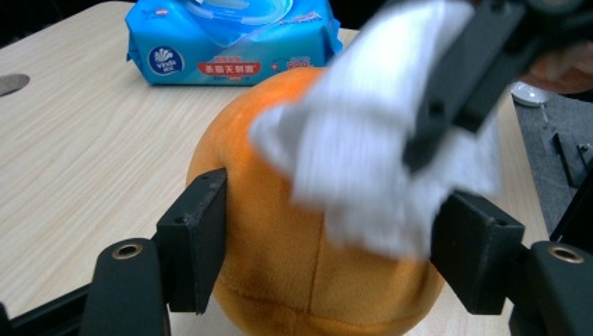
The distance of the orange ball @ 308,258 from the spot at pixel 484,223 is about 4 cm.
distance from the spot at pixel 45,167 to the spot at pixel 10,146 is roughly 5 cm
Of the orange ball @ 308,258 and the spot at pixel 10,146, the one farther from the camera is the spot at pixel 10,146.
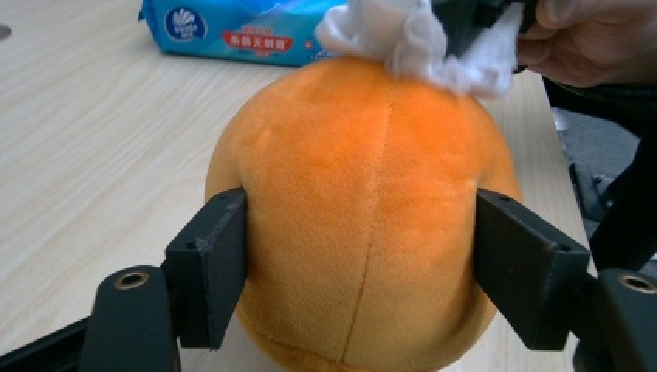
The distance of the spot at pixel 533,110 from the ball @ 364,210 is about 31 cm.
distance from the spot at pixel 65,154 to the spot at pixel 81,92 is roughly 7 cm
Of the ball @ 364,210 and the spot at pixel 533,110, the one farther from the camera is the spot at pixel 533,110.
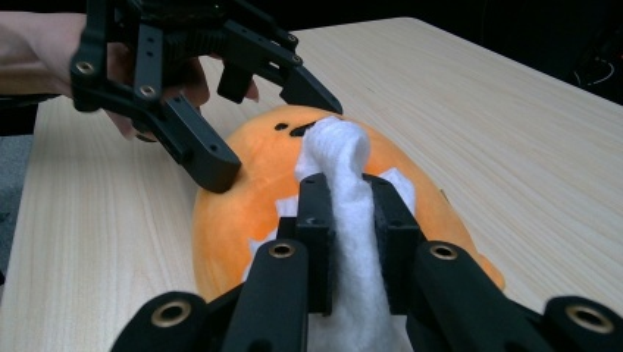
The distance of the white wipe @ 341,182 from the spot at pixel 232,78 is about 15 cm.
distance from the spot at pixel 407,298 to the spot at pixel 620,150 is roughly 37 cm
Of the spot at pixel 368,326 and the spot at pixel 232,78, the one farther from the camera is the spot at pixel 232,78.
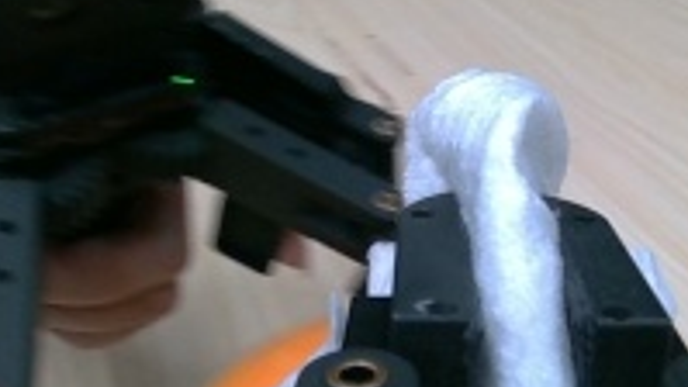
The distance of the spot at pixel 136,222 from the spot at pixel 274,198 is about 4 cm.
distance from the spot at pixel 357,150 to the wipe @ 503,305 is roughly 10 cm
Of the spot at pixel 357,150 and the wipe @ 503,305, the one farther from the camera is the spot at pixel 357,150.
